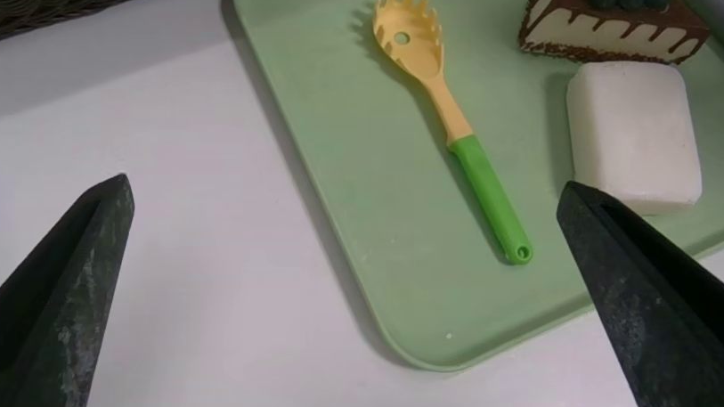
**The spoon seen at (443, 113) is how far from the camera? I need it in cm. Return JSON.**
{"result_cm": 32.9}

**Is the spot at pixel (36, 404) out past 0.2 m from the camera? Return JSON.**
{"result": false}

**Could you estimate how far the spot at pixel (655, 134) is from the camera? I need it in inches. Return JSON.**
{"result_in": 12.9}

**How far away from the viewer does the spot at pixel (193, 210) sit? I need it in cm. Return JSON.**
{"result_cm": 30.2}

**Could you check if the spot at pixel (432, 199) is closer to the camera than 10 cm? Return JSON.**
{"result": false}

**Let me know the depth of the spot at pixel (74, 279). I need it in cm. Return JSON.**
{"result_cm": 8.7}

